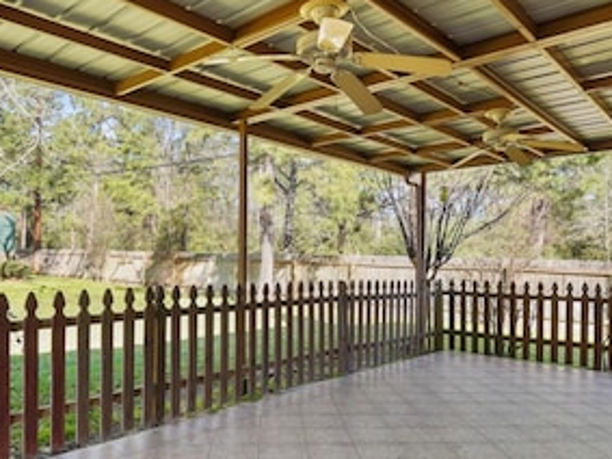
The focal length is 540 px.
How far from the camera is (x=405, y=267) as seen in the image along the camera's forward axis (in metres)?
12.6

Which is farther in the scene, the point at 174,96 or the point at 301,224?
the point at 301,224

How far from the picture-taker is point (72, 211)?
1708cm

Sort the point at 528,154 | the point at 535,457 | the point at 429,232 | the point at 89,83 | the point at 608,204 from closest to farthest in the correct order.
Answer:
the point at 535,457, the point at 89,83, the point at 528,154, the point at 429,232, the point at 608,204

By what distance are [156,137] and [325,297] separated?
1274cm

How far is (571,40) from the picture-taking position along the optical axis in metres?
3.68

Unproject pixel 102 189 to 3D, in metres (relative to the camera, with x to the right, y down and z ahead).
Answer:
(-6.30, -1.21, 16.25)

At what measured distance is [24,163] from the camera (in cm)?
1539

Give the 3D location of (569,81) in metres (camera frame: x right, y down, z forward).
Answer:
(2.08, -1.17, 4.42)

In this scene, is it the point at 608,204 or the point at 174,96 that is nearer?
the point at 174,96

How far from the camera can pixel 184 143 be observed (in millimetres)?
17780

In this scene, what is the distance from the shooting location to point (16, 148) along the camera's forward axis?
51.7ft

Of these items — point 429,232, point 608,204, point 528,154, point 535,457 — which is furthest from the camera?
point 608,204

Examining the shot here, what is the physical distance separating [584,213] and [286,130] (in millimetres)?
10779

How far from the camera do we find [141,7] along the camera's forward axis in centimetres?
306

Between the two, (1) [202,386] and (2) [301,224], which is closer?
(1) [202,386]

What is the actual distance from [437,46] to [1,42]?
2.99 m

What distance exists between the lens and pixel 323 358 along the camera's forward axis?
5.76m

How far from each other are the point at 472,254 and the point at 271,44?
1097 cm

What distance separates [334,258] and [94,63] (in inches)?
397

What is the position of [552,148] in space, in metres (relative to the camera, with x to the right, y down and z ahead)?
(3.12, -1.02, 7.08)

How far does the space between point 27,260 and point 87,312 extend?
16.0 m

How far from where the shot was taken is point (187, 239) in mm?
17358
